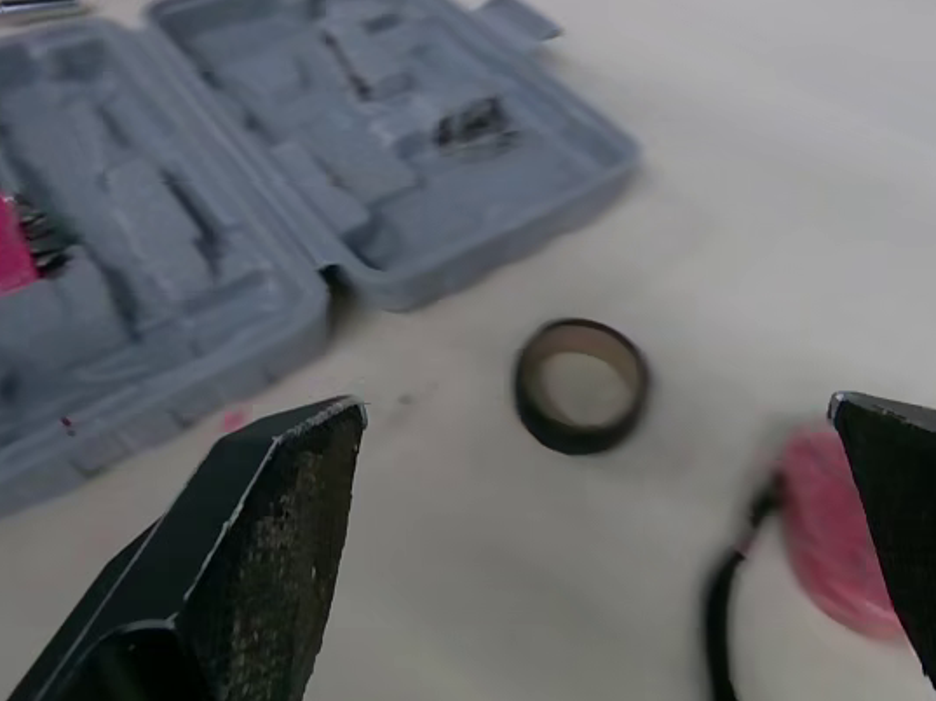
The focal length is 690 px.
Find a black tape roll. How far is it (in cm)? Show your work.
Position in the image: (584, 337)
Edge pixels: (515, 387), (647, 387)
Apparent size = 647 - 515 = 132 px
True size ≈ 4.1 cm
Depth = focal length × true size / apparent size = 690 × 4.1 / 132 = 21.4 cm
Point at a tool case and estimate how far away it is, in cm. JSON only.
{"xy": [305, 124], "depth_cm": 27.5}
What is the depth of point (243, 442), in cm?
7.3
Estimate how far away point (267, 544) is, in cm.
6.7
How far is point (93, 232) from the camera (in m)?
0.23
